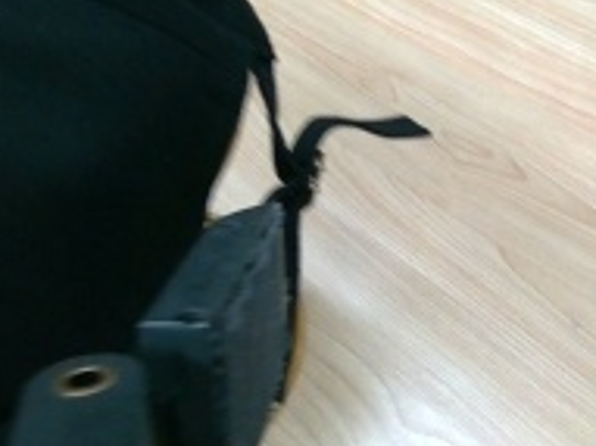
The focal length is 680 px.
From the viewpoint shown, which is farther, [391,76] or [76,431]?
[391,76]

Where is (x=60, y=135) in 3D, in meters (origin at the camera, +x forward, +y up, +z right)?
(0.163, 0.020, -0.053)

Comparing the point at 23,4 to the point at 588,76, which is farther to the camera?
the point at 588,76

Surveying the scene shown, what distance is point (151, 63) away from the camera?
172 mm

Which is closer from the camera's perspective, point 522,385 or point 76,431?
point 76,431

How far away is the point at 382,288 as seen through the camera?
0.365m

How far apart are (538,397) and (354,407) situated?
3.55 inches

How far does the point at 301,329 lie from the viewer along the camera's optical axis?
0.360 m

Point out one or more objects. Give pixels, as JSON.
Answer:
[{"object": "short black strap", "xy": [394, 129]}]

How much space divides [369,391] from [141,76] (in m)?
0.217

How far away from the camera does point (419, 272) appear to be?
1.204ft

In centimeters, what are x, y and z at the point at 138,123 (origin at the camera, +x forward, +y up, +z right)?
(17.1, 2.4, -3.8)

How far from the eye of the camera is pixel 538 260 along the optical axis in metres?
0.360

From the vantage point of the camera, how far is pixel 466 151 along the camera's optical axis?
407 millimetres

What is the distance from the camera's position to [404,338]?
348mm

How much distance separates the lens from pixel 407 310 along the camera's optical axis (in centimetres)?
35.6

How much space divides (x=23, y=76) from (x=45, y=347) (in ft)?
0.219

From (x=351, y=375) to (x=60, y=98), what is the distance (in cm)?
22.3
